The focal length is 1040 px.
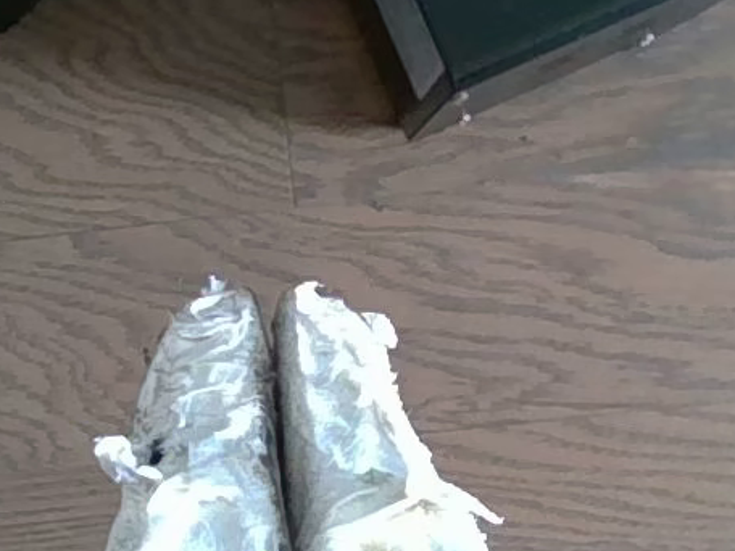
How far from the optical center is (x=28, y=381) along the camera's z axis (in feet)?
1.82

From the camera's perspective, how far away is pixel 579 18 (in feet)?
1.49

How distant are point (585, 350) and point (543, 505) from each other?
3.52 inches

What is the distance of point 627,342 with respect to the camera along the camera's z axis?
601 mm

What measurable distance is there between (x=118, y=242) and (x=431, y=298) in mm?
177

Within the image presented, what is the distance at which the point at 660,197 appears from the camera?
0.61 metres

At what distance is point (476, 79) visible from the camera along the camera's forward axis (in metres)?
0.45

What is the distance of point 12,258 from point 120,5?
0.15 m

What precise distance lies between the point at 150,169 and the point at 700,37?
1.014 feet

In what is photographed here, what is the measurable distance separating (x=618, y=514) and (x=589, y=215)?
168mm

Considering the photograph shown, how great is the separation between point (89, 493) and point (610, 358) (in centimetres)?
30.1

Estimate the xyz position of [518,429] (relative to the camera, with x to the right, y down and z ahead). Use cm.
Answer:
(8.2, 8.7, 59.1)

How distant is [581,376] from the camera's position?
0.60 m

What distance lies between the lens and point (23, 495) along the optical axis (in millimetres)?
552

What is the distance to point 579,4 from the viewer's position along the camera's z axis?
0.45m

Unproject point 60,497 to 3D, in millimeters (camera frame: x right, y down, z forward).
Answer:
(-173, 125, 555)

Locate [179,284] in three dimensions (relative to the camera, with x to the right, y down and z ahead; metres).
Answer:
(-0.106, 0.004, 0.569)

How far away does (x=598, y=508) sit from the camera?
59.5 cm
